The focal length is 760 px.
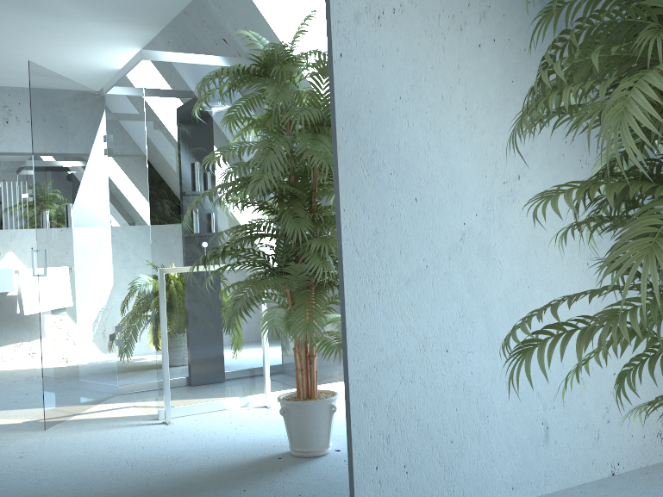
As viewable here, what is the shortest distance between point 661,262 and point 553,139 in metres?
1.63

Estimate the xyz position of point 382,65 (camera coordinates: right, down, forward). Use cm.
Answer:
(17, -60, 248)

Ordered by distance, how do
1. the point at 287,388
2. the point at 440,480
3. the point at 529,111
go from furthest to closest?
the point at 440,480 > the point at 287,388 > the point at 529,111

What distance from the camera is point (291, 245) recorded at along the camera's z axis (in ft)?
7.64

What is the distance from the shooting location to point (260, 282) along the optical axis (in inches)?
89.7

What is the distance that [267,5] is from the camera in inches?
90.9

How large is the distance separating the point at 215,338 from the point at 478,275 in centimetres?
96

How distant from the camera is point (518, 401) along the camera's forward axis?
107 inches

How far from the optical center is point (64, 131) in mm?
2028

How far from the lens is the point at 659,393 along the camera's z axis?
307 cm

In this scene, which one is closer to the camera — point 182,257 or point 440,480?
point 182,257

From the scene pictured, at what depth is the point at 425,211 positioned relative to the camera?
8.35 feet

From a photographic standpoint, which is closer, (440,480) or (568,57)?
(568,57)

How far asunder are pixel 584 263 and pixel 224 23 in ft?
5.26

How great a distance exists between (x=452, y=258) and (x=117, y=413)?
1.18 metres

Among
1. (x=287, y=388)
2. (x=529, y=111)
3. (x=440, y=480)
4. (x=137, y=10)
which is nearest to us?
(x=529, y=111)

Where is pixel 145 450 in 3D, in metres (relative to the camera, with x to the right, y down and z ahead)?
(-0.51, 0.55, 2.11)

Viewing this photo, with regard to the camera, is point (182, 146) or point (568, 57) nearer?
point (568, 57)

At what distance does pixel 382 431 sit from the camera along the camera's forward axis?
245 centimetres

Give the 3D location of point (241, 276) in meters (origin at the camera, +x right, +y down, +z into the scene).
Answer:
(-0.26, 0.08, 2.25)

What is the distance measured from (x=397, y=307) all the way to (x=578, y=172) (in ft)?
3.14

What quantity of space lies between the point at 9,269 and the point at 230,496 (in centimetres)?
88

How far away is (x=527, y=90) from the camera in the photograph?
109 inches
